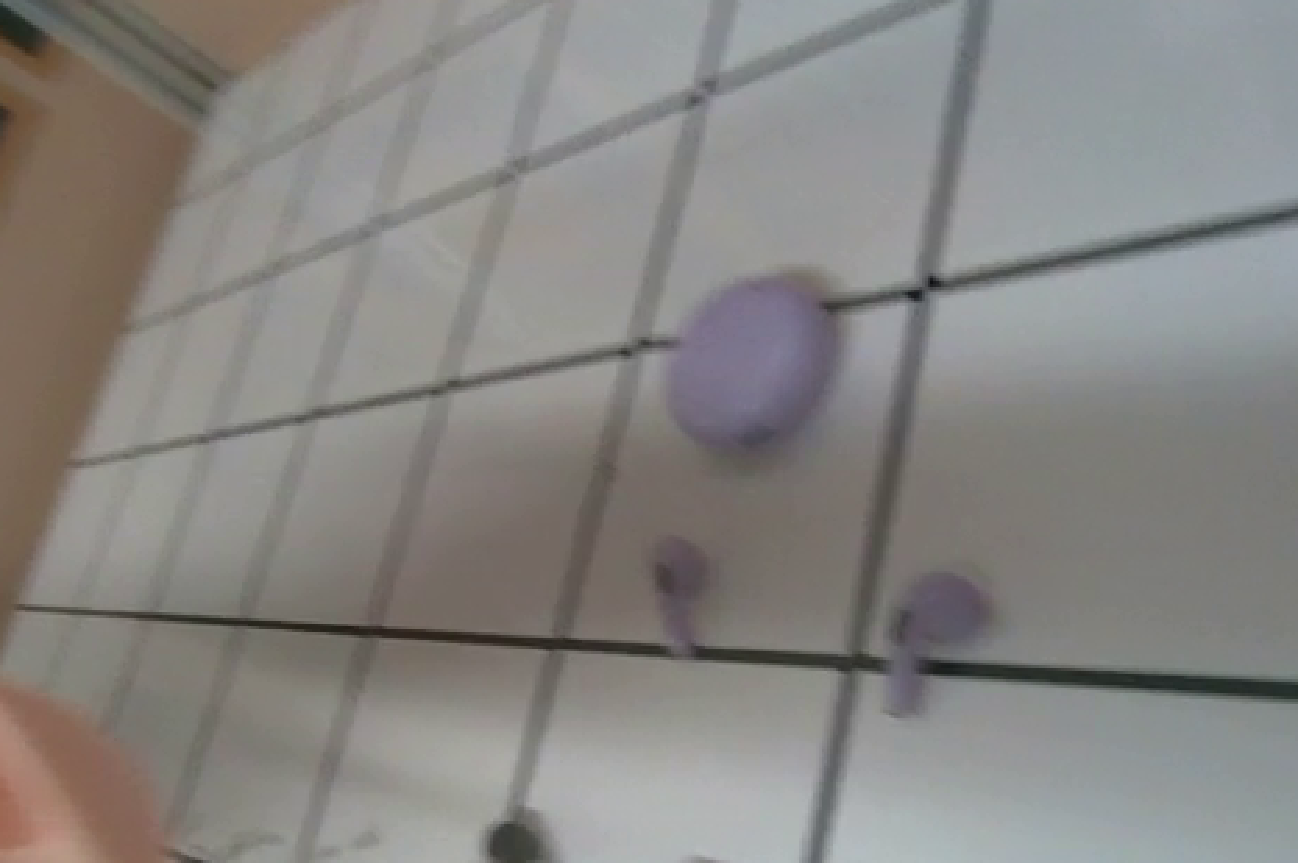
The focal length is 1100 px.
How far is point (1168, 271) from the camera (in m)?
0.236
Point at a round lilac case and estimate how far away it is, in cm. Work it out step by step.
Position in the image: (753, 366)
Edge pixels: (711, 446), (793, 282)
Apparent size = sqrt((793 - 711)^2 + (446 - 282)^2) = 183 px
Physical size ≈ 4.8 cm
Distance from the camera = focal length * physical size / apparent size = 1100 * 4.8 / 183 = 28.9 cm
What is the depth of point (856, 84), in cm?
32.6
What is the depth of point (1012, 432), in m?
0.249
